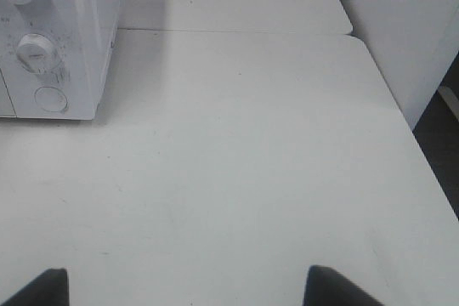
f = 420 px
### With depth held fixed, what translation aligns the gripper with the microwave near <10, 59>?
Left by 178 millimeters, up by 38 millimeters

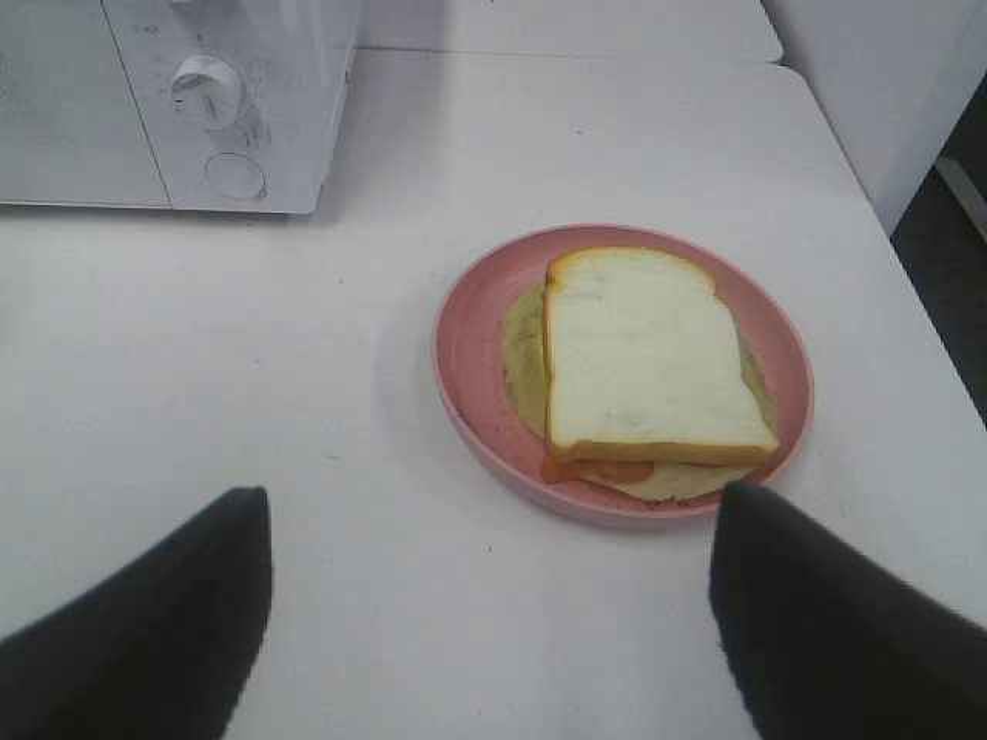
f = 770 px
### With depth held fixed, what translation aligns the gripper with the microwave near <142, 104>?
Left by 194 millimeters, up by 39 millimeters

